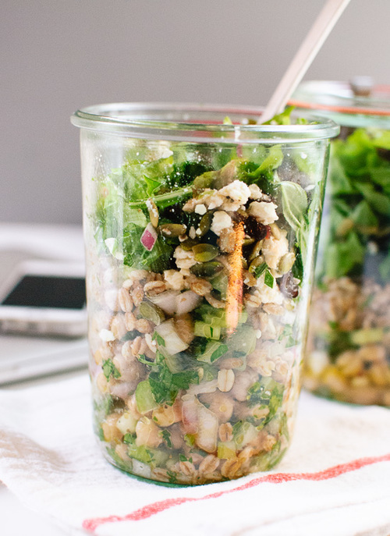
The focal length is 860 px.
Prompt: How wide is the pumpkin seed located at 207,268 from the gripper's point of view? Tell me briefly.
Response: Roughly 6 mm.

Prompt: Estimate the glass mason jar located at 196,282's real width, not how big it looks in the image. Tell me briefly.
Response: 92 mm or so.

Prompt: Determine the length of the pumpkin seed located at 207,268. Answer in a sentence.
Response: That's around 13 mm.

Prompt: Camera-to-green herb leaf located at 293,204 range? Tell me briefly.
Response: Depth: 355 mm.

Prompt: How wide is the green herb leaf located at 293,204, for grasping purposes? Answer in a sentence.
Response: It measures about 10 mm.

Prompt: Tell me which is bigger: the glass mason jar located at 196,282 or the glass jar lip located at 197,128. Answer in a sentence.
Response: That's the glass mason jar.

